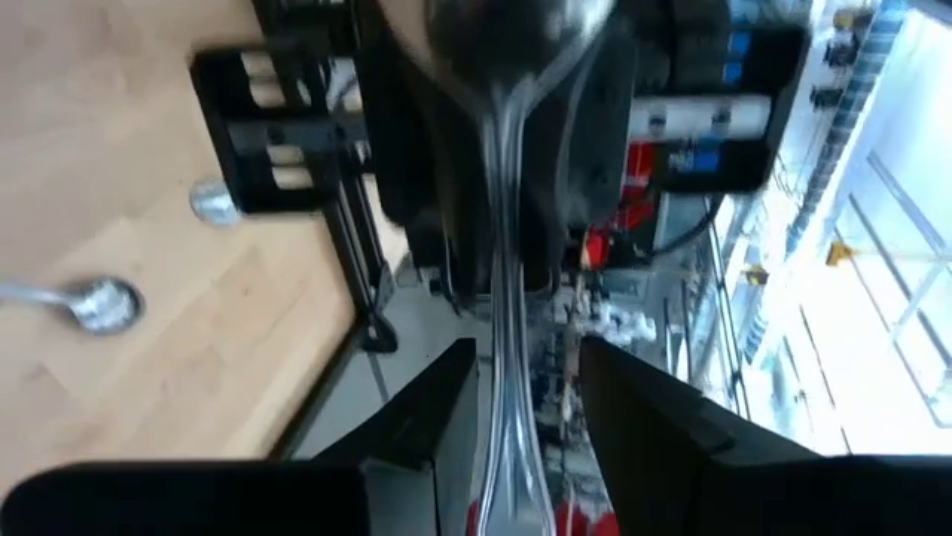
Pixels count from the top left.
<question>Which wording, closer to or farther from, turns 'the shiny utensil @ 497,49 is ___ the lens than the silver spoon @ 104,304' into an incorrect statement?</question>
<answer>Farther from.</answer>
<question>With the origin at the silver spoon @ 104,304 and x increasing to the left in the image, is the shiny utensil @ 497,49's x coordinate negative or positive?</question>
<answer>Negative.</answer>
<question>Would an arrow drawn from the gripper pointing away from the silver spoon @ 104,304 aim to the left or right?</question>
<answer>Right.</answer>
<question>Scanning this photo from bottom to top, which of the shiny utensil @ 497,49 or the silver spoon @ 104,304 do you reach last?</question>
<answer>The shiny utensil.</answer>
